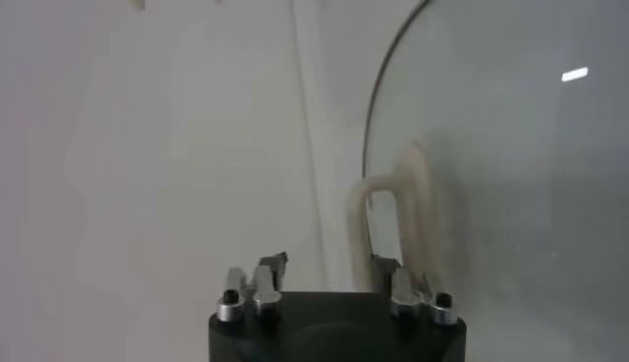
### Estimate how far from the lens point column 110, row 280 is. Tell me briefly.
It's roughly 504 mm from the lens.

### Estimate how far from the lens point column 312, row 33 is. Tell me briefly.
It's roughly 462 mm from the lens.

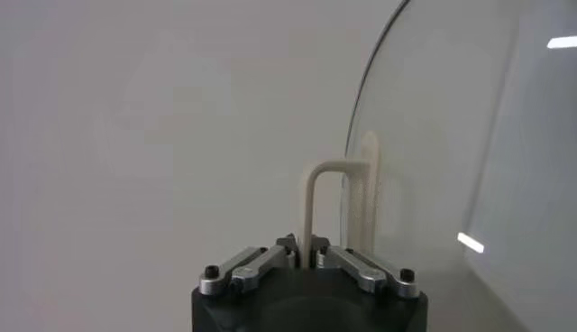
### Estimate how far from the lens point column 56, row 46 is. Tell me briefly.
It's roughly 579 mm from the lens.

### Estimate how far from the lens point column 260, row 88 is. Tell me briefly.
It's roughly 552 mm from the lens.

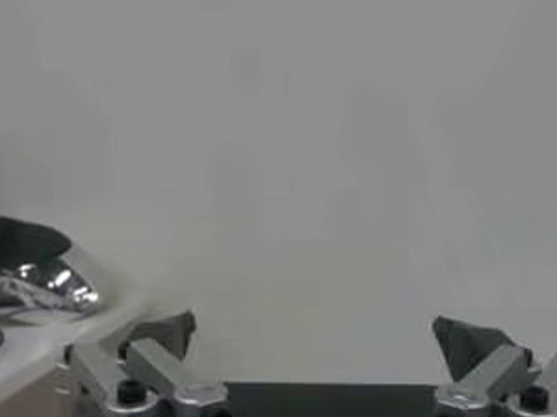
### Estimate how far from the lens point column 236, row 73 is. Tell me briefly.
It's roughly 679 mm from the lens.

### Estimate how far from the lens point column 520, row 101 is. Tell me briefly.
It's roughly 611 mm from the lens.

